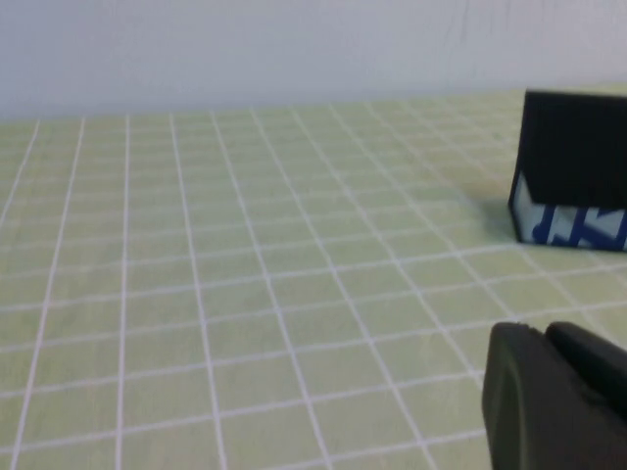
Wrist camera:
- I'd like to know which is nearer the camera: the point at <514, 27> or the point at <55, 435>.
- Of the two, the point at <514, 27> and the point at <55, 435>, the one nearest the camera is the point at <55, 435>.
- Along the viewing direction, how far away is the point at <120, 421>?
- The point at <120, 421> appears at a camera distance of 12.4 inches.
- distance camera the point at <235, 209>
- The point at <235, 209> lies at roughly 20.6 inches from the camera.
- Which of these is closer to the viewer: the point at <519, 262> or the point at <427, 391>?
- Comparing the point at <519, 262> and the point at <427, 391>, the smaller distance from the camera belongs to the point at <427, 391>.
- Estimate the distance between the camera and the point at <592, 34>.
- The camera's distance to the point at <592, 34> comes out to 31.8 inches.
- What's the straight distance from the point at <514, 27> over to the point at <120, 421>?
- The straight-line distance between the point at <514, 27> and the point at <120, 421> is 27.6 inches.
